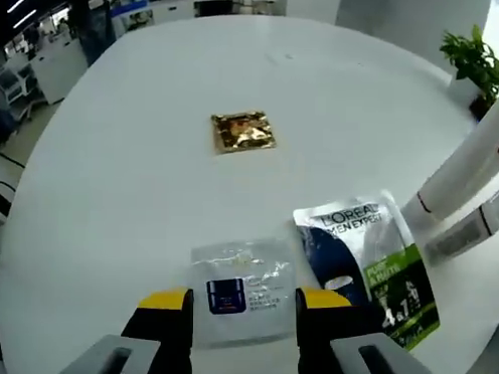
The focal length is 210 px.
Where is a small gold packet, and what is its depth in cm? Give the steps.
Position in the image: (240, 132)
Opposite edges: (215, 134), (271, 127)
Size in the image = √((271 - 215)² + (134 - 127)²) = 56 px
Actual size ≈ 6.3 cm
Distance = focal length × actual size / size in the image = 210 × 6.3 / 56 = 23.6 cm
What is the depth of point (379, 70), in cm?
38.0
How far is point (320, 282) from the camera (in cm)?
14.0
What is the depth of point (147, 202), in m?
0.18
